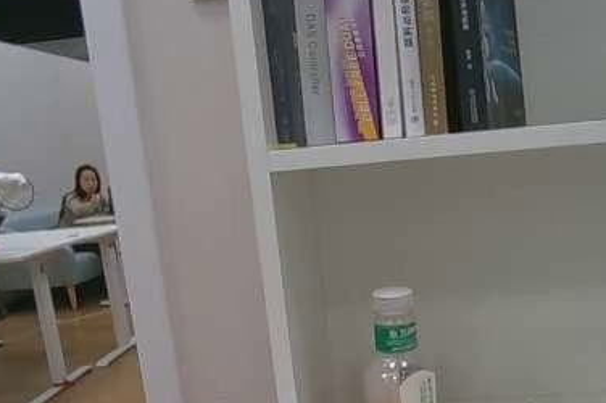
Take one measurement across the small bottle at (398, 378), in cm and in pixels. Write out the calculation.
Physical span: about 7.1 cm
Edges: (364, 381), (434, 376)
Span in the image = sqrt((434 - 364)^2 + (381 - 376)^2) = 70 px
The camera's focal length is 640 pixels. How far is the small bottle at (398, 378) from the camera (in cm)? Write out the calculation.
Distance = focal length * physical span / span in the image = 640 * 7.1 / 70 = 64.9 cm
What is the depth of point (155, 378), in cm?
86.7
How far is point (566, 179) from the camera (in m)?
0.764
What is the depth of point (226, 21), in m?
0.768
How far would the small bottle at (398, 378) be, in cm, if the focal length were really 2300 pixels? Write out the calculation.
Distance = focal length * physical span / span in the image = 2300 * 7.1 / 70 = 233.3 cm
